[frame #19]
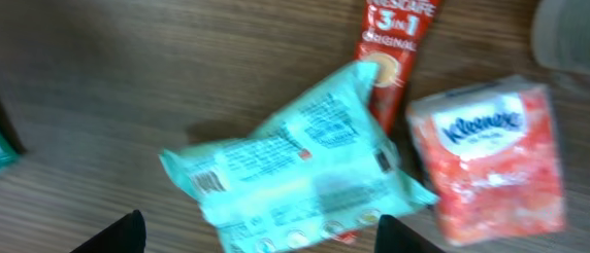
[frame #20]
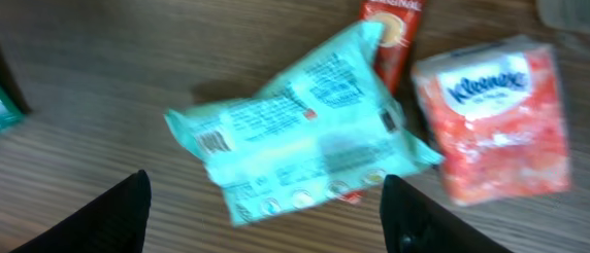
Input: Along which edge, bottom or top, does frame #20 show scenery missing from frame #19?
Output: bottom
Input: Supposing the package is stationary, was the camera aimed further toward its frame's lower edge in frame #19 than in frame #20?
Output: no
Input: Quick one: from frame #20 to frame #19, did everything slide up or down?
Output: down
